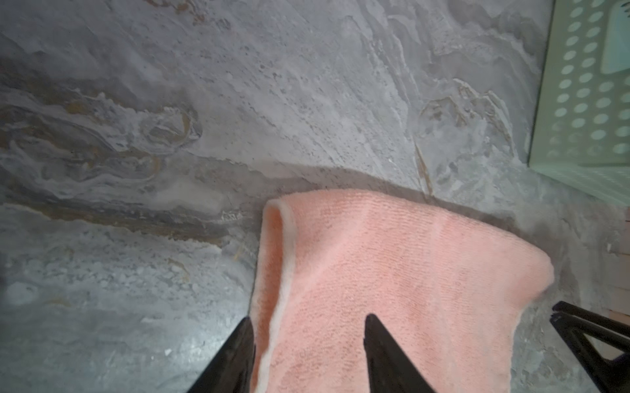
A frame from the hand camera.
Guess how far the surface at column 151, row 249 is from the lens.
Depth: 120 millimeters.
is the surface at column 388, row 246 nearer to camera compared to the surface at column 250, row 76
no
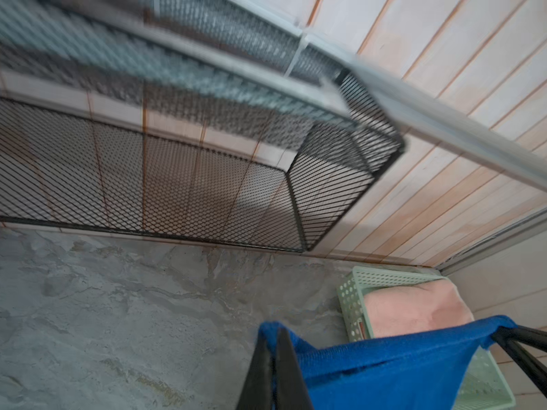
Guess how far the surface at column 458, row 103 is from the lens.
Depth: 325 millimeters.
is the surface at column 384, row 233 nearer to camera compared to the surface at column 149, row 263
no
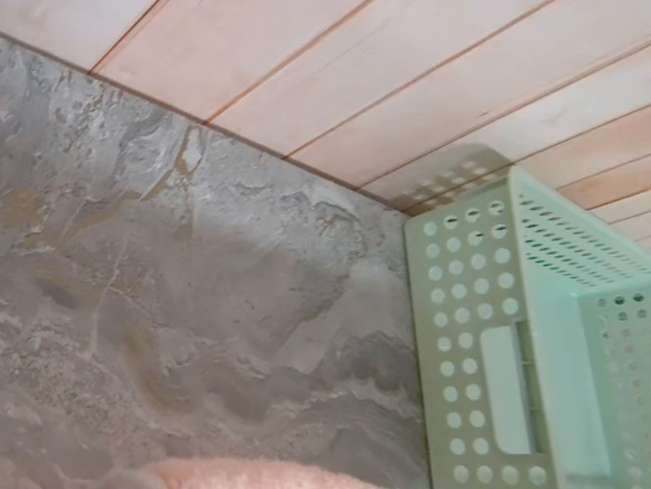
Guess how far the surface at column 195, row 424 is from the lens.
Depth: 271 millimeters.
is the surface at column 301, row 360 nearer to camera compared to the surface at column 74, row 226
no
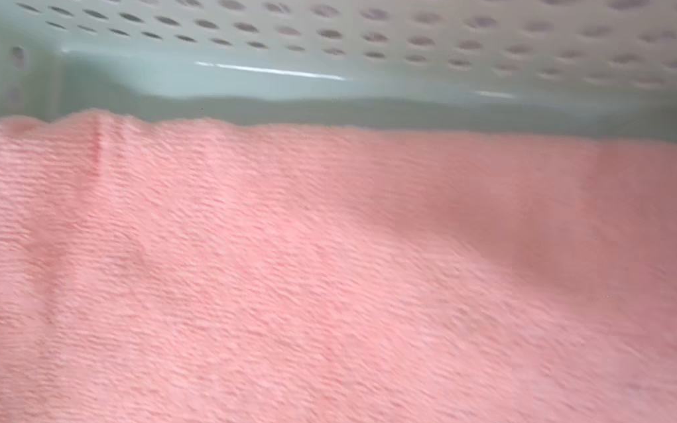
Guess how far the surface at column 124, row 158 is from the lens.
Depth: 168 millimeters.
